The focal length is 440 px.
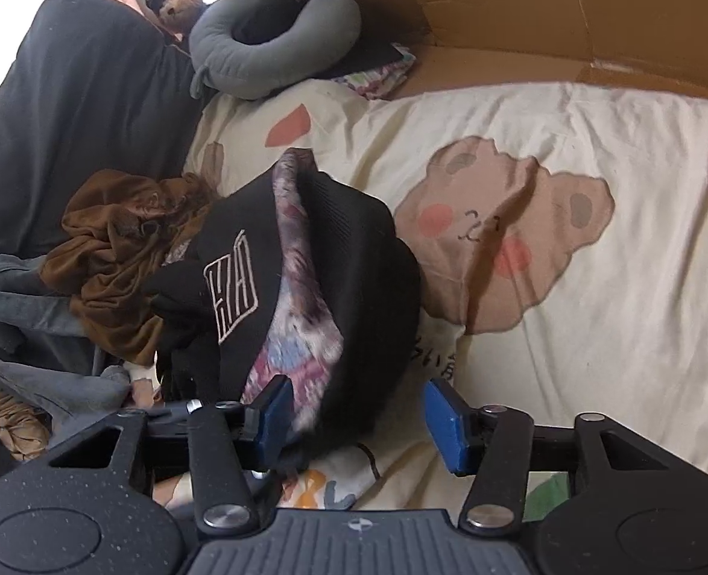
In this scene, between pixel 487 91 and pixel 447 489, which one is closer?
pixel 447 489

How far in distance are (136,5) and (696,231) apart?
2.989 ft

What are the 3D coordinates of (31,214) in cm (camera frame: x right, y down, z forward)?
(-54.4, -12.1, 60.5)

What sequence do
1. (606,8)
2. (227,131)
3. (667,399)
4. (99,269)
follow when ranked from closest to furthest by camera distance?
(667,399), (606,8), (99,269), (227,131)

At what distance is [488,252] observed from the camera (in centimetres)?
35.6

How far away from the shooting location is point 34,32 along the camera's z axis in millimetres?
552

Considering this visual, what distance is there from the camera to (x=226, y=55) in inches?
23.28

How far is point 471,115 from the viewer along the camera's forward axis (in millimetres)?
461

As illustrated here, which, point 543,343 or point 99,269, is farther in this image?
point 99,269

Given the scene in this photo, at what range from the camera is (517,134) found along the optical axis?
411 mm

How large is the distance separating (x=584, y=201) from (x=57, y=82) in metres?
0.770

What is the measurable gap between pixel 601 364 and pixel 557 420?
0.048 meters

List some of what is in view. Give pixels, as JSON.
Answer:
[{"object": "black jacket", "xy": [307, 294]}]

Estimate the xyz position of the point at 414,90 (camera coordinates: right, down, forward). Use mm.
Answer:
(86, -285, 600)

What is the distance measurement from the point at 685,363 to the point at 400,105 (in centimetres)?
44.9

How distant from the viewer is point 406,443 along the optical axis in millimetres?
300

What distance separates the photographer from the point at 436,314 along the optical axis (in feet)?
1.152

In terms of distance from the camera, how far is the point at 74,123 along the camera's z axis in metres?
0.600
